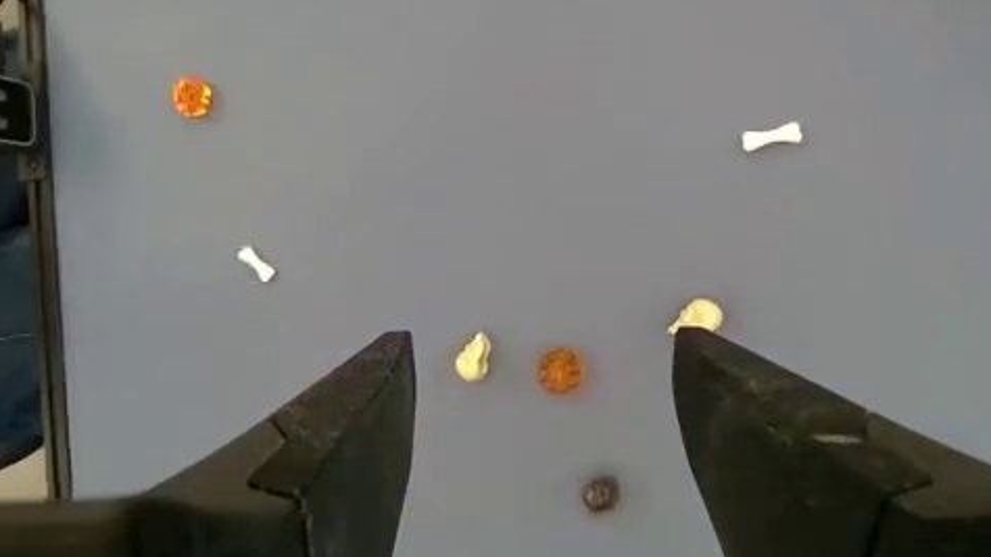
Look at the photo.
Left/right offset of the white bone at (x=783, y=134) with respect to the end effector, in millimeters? Right 127 millimeters
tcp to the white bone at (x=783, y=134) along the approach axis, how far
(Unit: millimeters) 208 millimeters
